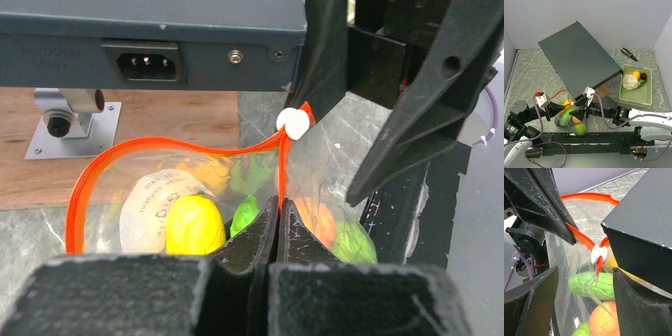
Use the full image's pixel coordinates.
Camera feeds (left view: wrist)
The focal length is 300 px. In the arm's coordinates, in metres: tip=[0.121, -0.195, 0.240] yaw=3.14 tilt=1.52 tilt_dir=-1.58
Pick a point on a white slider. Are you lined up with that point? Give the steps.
White slider: pixel (293, 124)
Going straight down, the gripper lands at: (264, 305)
Offset right in the image: about 0.003 m
Offset up in the image: about 0.048 m
Image right, in the arm's axes = (cos(yaw), sin(yaw)) = (cos(3.14), sin(3.14)) = (-1.000, 0.002)
Image up, in the arm's axes = (-sin(yaw), cos(yaw)) = (-0.002, -1.000)
Move = offset right * image right + offset up * image up = 0.003 * (-1.000, 0.002) + 0.048 * (-0.002, -1.000) = (-0.003, -0.048) m
Goal = tip + move = (0.121, -0.195) + (-0.003, -0.048) = (0.118, -0.243) m
Length of the move = sqrt((-0.003)^2 + (-0.048)^2) = 0.048 m
Lined up (within 0.02 m)? 0.048 >= 0.02, so no
